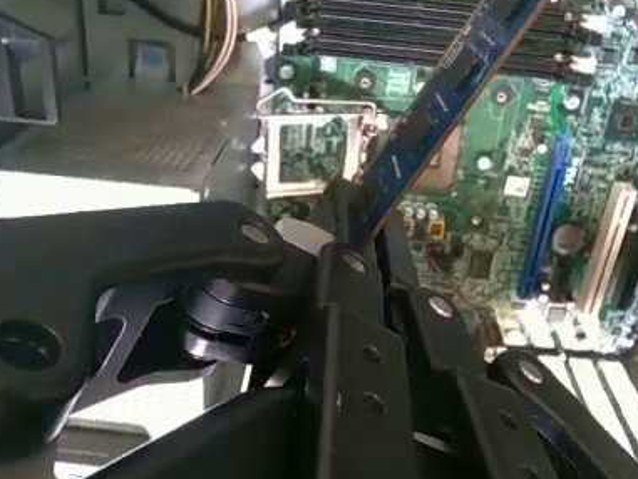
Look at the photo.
Q1. Can you measure the ram near (504, 9) to the green motherboard near (607, 111)?
Options: 25.6 cm | 13.7 cm | 89.8 cm | 48.0 cm
A1. 25.6 cm

Q2. What's the depth of the green motherboard near (607, 111) in this frame?
Options: 63.1 cm | 36.0 cm | 193.4 cm | 110.4 cm
A2. 36.0 cm

Q3. please estimate depth for the ram near (504, 9)
Options: 4.7 cm | 7.9 cm | 2.7 cm | 13.5 cm
A3. 13.5 cm

